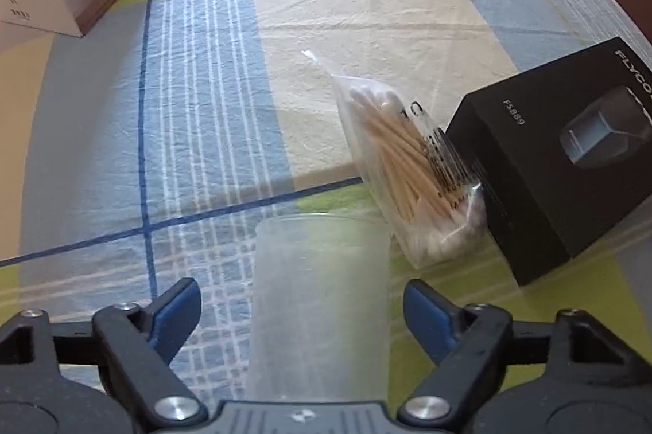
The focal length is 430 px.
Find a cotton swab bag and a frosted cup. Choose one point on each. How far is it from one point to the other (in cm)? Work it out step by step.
Cotton swab bag: at (412, 161), depth ≈ 15.9 cm
Frosted cup: at (320, 305), depth ≈ 16.5 cm
Gap across the image ≈ 6.7 cm
Depth gap = 16.5 − 15.9 = 0.6 cm
Total distance = √(gap across the image² + depth gap²) = √(6.7² + 0.6²) = 6.7 cm
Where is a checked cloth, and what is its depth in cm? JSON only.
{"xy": [196, 104], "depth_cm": 21.4}
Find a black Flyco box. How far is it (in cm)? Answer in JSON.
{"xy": [575, 155], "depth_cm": 14.5}
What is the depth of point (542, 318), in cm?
15.5
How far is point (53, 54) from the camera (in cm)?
24.1
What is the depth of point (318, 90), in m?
0.215
